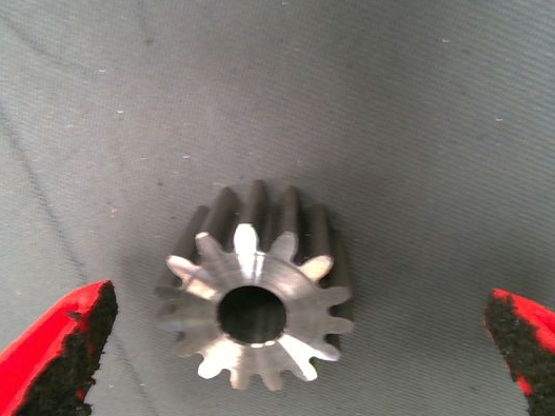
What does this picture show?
It shows a silver metal gear on a grey textured surface, with the red and black tips of an open gripper at either side.
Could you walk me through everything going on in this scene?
A shiny metal gear with a round hole through its center stands on a dark grey, finely textured surface dotted with small specks. Two red and black gripper fingertips poke in from the left and right edges, open and not touching the gear.
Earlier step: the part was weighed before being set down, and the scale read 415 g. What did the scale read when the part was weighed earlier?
The scale read 415 g.
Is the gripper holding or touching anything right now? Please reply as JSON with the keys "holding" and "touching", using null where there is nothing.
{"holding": null, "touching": null}
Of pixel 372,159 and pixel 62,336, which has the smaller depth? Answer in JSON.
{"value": "pixel 62,336"}
